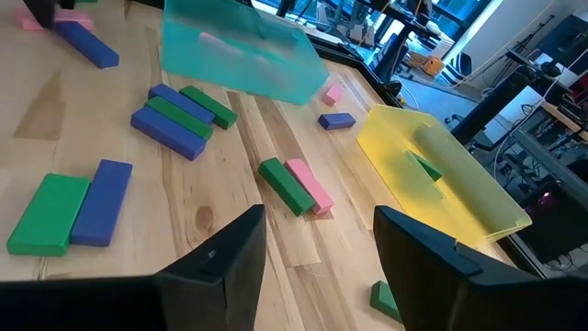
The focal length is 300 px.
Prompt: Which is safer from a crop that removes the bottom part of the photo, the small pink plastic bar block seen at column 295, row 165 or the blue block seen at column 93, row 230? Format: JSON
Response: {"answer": "the small pink plastic bar block"}

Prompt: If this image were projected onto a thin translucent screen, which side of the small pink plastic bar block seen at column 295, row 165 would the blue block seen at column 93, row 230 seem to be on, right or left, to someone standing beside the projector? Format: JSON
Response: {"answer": "left"}

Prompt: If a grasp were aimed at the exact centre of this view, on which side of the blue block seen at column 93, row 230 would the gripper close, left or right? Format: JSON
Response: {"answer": "right"}

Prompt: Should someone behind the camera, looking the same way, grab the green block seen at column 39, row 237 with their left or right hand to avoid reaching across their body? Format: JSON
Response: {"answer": "left"}

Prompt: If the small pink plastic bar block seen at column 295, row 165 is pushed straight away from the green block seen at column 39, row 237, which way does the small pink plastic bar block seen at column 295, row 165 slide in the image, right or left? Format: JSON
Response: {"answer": "right"}

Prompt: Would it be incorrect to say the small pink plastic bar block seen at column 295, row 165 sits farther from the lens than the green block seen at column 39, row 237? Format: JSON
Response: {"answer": "no"}

